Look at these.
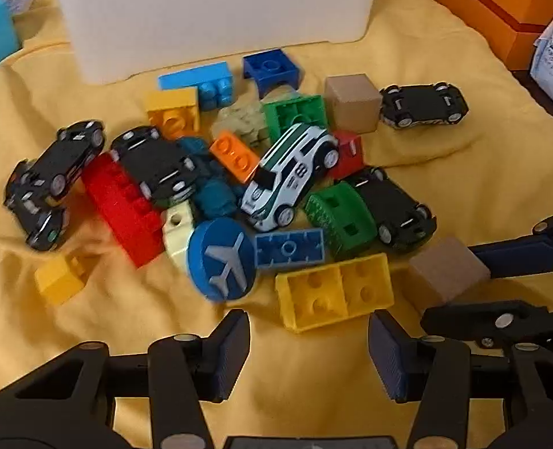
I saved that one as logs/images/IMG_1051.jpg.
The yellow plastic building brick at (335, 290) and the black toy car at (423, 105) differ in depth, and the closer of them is the yellow plastic building brick.
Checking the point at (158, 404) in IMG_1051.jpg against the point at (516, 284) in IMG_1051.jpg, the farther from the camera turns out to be the point at (516, 284) in IMG_1051.jpg.
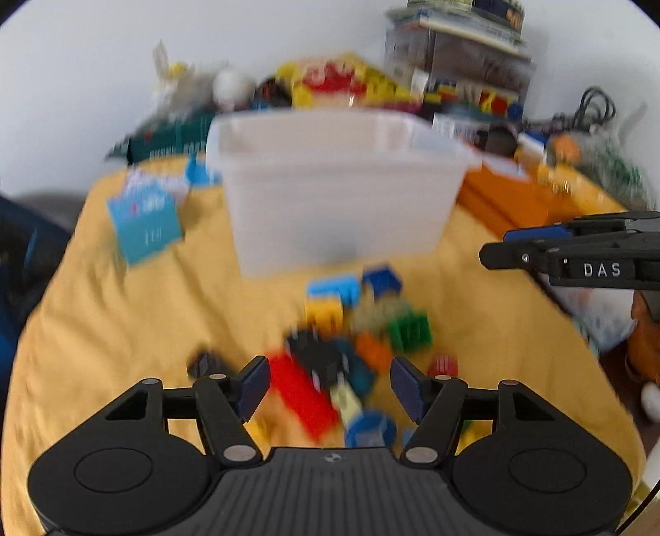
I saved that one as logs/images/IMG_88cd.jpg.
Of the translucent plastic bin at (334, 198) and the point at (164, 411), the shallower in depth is the point at (164, 411).
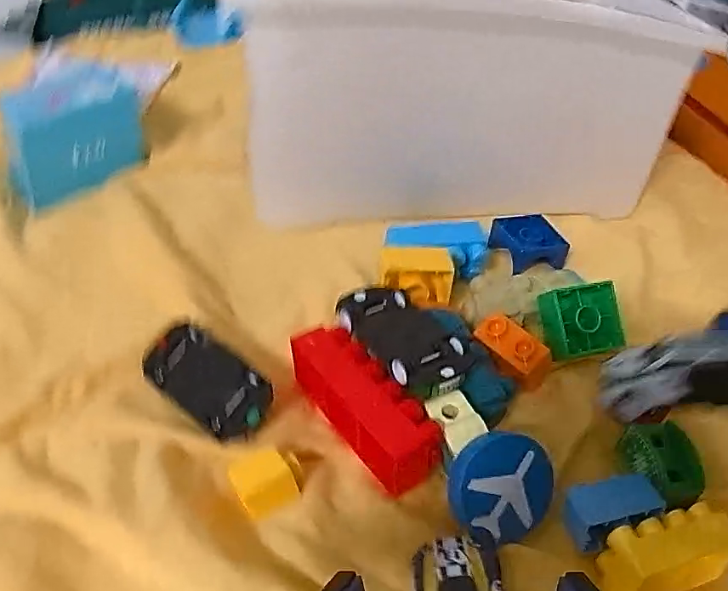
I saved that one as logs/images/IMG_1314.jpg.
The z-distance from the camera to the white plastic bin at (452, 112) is 12.1 in.
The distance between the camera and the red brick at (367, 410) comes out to 8.4 in.
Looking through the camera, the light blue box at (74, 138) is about 13.8 in away.
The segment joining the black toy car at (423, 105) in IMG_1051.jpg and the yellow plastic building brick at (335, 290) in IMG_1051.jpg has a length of 6.0 in.
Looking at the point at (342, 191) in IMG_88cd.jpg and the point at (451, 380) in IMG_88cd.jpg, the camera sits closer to the point at (451, 380) in IMG_88cd.jpg.
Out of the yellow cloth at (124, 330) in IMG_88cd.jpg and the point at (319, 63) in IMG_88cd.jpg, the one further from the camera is the point at (319, 63) in IMG_88cd.jpg.
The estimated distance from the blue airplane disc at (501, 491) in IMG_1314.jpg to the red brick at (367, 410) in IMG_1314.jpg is 2.1 in.
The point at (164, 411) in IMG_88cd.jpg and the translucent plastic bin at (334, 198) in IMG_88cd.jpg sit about 8.8 in from each other.
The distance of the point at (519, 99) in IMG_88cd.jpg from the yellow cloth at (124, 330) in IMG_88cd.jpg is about 32.2 in.
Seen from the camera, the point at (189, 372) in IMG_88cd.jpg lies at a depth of 8.6 in.
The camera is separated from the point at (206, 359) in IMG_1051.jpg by 4.1 in.
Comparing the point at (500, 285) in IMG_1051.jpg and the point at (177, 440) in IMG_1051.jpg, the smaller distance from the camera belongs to the point at (177, 440) in IMG_1051.jpg.
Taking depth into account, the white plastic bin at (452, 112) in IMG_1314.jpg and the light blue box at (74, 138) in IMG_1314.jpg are 8.7 in apart.
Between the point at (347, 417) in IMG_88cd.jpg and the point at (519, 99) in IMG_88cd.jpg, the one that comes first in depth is the point at (347, 417) in IMG_88cd.jpg.
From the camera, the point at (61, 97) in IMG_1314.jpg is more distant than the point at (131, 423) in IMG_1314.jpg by 5.1 in.
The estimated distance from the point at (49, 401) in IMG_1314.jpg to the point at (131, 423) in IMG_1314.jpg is 1.6 in.
